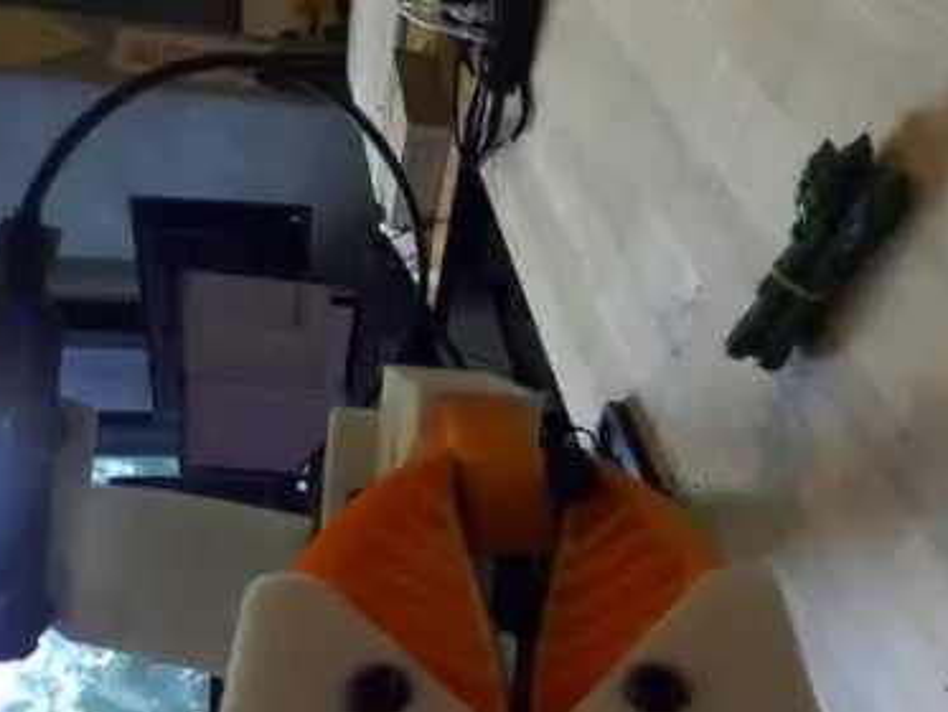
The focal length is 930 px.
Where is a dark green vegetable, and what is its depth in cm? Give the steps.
Pixel: (857, 191)
Edge pixels: (768, 368), (876, 152)
Size in the image = √((876 − 768)² + (368 − 152)²) = 241 px
Physical size ≈ 9.1 cm
Depth = focal length × physical size / size in the image = 930 × 9.1 / 241 = 35.1 cm
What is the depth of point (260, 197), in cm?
303.6
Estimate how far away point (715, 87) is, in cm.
45.2
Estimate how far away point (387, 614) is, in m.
0.15
